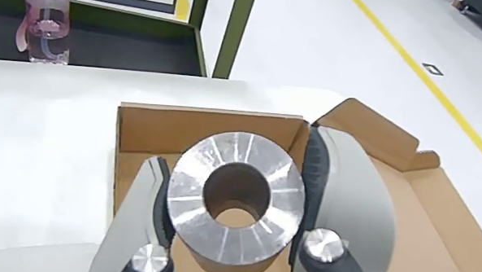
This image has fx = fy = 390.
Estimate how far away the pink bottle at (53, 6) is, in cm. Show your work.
Physical span: about 7.3 cm
Edge pixels: (26, 6), (69, 7)
Span in pixels = sqrt((69 - 26)^2 + (7 - 6)^2) = 43 px
Distance = focal length * physical span / span in pixels = 390 * 7.3 / 43 = 66.2 cm
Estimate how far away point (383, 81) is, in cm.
203.1
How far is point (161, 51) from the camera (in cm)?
91.6
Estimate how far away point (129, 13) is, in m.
0.92
